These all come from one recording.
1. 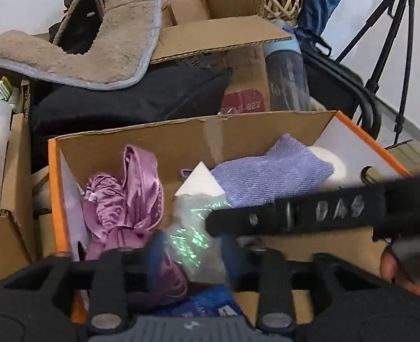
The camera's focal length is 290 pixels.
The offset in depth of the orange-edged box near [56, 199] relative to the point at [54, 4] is -37 cm.
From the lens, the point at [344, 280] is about 8 cm away.
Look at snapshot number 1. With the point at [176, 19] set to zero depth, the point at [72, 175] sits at -35 cm.
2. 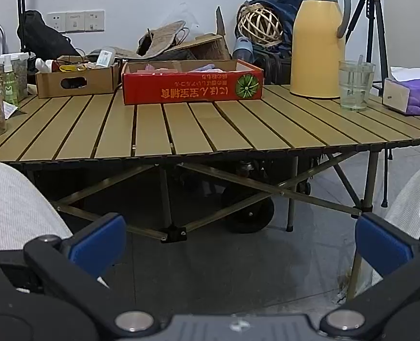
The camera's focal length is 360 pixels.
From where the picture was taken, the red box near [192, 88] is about 79 cm away.
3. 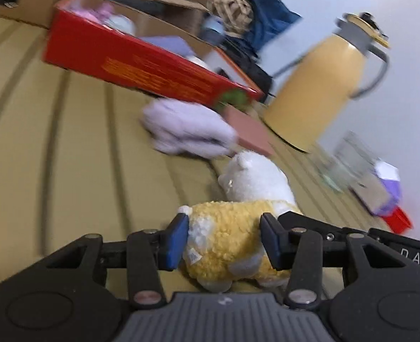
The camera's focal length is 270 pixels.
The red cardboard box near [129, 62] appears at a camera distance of 30 cm.
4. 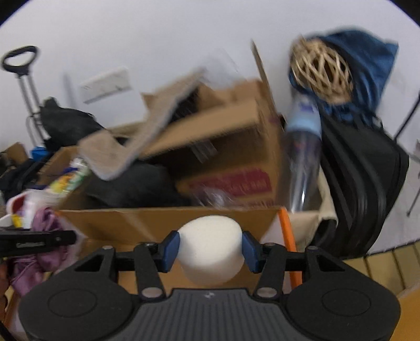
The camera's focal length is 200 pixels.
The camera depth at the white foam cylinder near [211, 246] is 12 cm.
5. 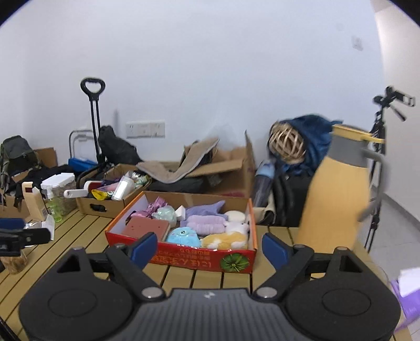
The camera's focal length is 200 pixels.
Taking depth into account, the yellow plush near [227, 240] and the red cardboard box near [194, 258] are 8 cm apart.
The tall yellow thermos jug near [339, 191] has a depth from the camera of 29 cm.
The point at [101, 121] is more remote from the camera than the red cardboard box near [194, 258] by 68 cm.
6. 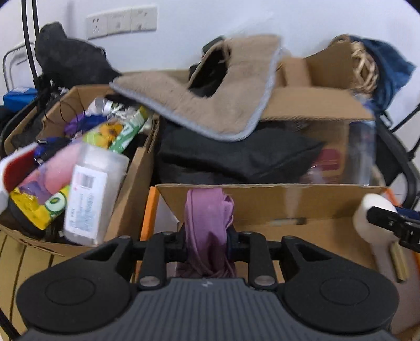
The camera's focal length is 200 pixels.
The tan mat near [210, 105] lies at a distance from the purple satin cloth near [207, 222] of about 21 cm.
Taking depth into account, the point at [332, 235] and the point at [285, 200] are 10 cm apart.
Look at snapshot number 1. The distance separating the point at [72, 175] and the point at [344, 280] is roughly 21 cm.
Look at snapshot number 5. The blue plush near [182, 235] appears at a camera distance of 43 cm.
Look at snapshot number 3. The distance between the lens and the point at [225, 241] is 15 cm.
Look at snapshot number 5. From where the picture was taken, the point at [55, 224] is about 50 cm away.
